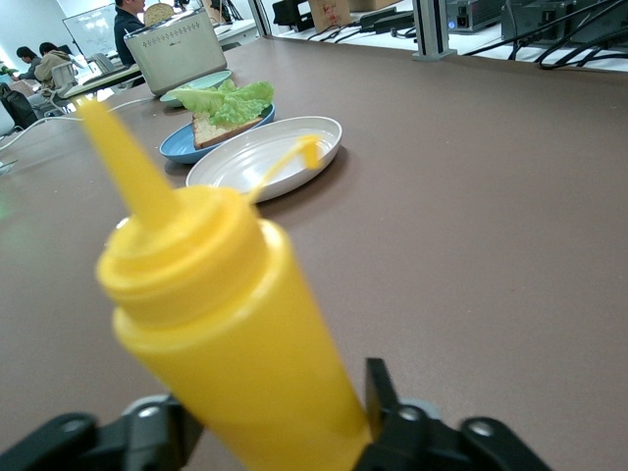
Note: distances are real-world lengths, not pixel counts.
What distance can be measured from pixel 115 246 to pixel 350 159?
1.236 feet

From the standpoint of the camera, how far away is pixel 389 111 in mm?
525

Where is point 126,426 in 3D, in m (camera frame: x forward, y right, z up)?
(0.107, -0.054, -0.054)

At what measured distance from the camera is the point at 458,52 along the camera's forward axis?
658mm

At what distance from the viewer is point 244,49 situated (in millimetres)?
1497

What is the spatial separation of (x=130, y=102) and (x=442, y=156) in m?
1.171

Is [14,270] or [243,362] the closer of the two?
[243,362]

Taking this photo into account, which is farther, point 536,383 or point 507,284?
point 507,284

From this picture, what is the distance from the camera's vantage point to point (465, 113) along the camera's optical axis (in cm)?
45.1

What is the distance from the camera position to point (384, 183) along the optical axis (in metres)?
0.372

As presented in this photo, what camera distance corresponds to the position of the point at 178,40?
3.619ft

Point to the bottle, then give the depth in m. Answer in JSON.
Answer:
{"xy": [225, 325], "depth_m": 0.077}

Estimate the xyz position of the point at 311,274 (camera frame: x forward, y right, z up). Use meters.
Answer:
(0.295, -0.004, -0.029)

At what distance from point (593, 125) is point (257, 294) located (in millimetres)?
401

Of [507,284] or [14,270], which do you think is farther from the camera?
[14,270]

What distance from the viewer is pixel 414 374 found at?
204mm

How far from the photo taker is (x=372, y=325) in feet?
0.783

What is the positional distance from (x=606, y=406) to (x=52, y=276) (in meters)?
0.490
